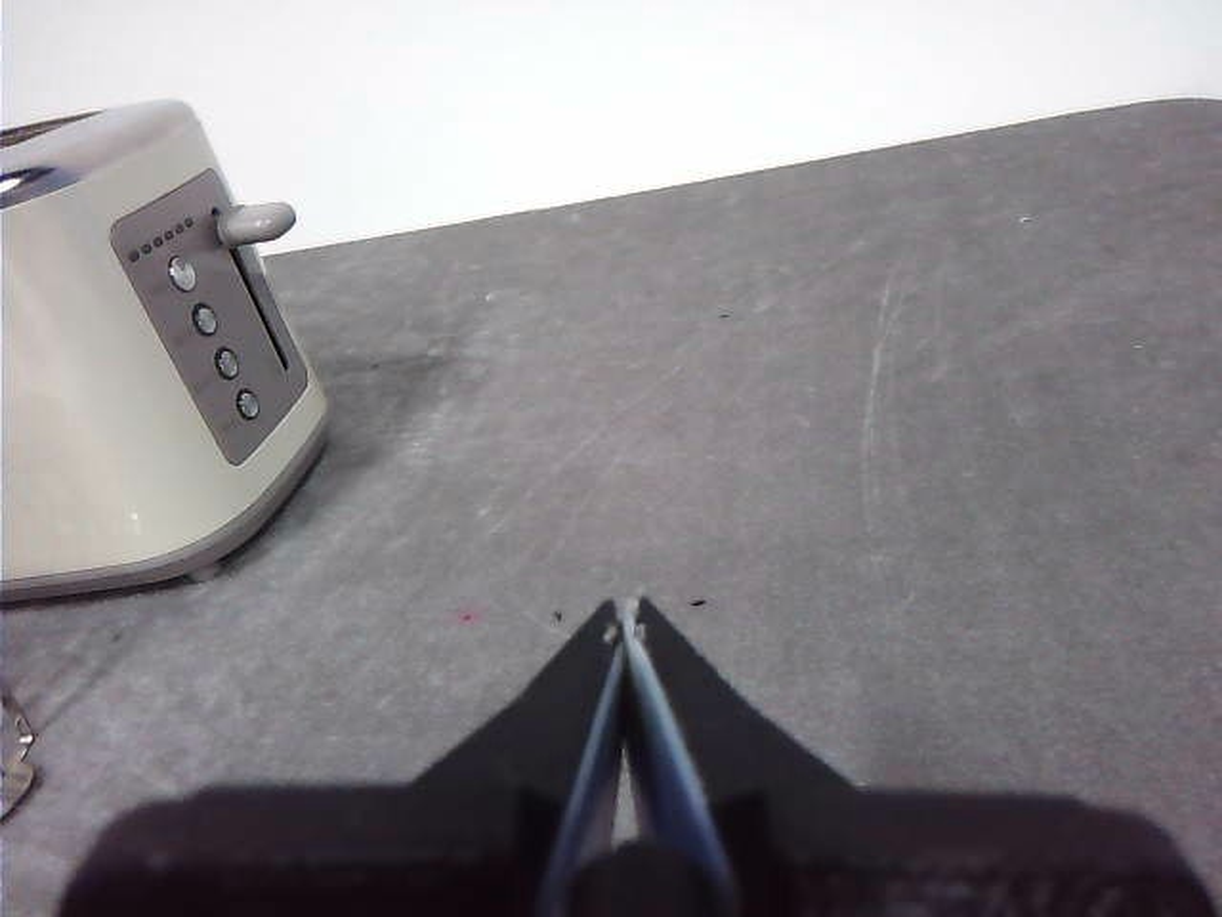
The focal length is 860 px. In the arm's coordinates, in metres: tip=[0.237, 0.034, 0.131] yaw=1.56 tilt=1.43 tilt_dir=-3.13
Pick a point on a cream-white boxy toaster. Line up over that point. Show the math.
Cream-white boxy toaster: pixel (163, 419)
Going straight down, the gripper lands: below the image
Error right in the image ≈ -0.192 m
Error up in the image ≈ 0.214 m
Image right, in the arm's axes = (cos(yaw), sin(yaw)) = (cos(1.56), sin(1.56)) = (0.011, 1.000)
Image up, in the arm's axes = (-sin(yaw), cos(yaw)) = (-1.000, 0.011)
Move = error right × image right + error up × image up = -0.192 × (0.011, 1.000) + 0.214 × (-1.000, 0.011) = (-0.216, -0.190) m
Target = tip + move = (0.237, 0.034) + (-0.216, -0.190) = (0.021, -0.156) m
Length of the move = √((-0.216)² + (-0.190)²) = 0.288 m
Lined up already (within 0.02 m)? 0.288 ≥ 0.02, so no
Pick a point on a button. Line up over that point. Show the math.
Button: pixel (180, 268)
Going straight down, the gripper lands: below the image
Error right in the image ≈ -0.181 m
Error up in the image ≈ 0.249 m
Image right, in the arm's axes = (cos(yaw), sin(yaw)) = (cos(1.56), sin(1.56)) = (0.011, 1.000)
Image up, in the arm's axes = (-sin(yaw), cos(yaw)) = (-1.000, 0.011)
Move = error right × image right + error up × image up = -0.181 × (0.011, 1.000) + 0.249 × (-1.000, 0.011) = (-0.251, -0.178) m
Target = tip + move = (0.237, 0.034) + (-0.251, -0.178) = (-0.014, -0.144) m
Length of the move = √((-0.251)² + (-0.178)²) = 0.308 m
Lined up already (within 0.02 m)? 0.308 ≥ 0.02, so no
